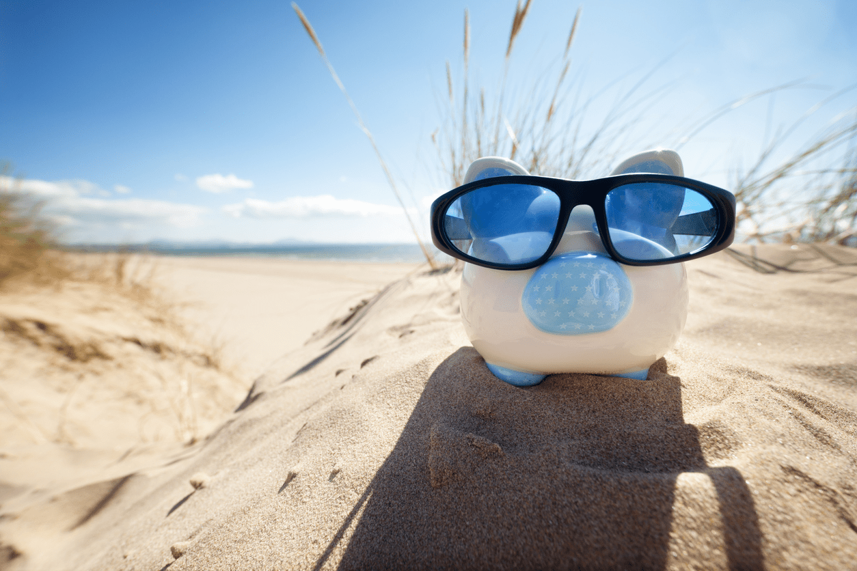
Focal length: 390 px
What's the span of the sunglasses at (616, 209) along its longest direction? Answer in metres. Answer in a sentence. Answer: The object referred to as the sunglasses at (616, 209) is roughly 0.14 m long.
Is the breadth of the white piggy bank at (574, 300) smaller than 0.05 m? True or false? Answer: False.
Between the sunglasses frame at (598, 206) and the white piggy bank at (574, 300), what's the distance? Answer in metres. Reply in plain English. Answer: Straight-line distance, the sunglasses frame at (598, 206) to the white piggy bank at (574, 300): 0.05 m.
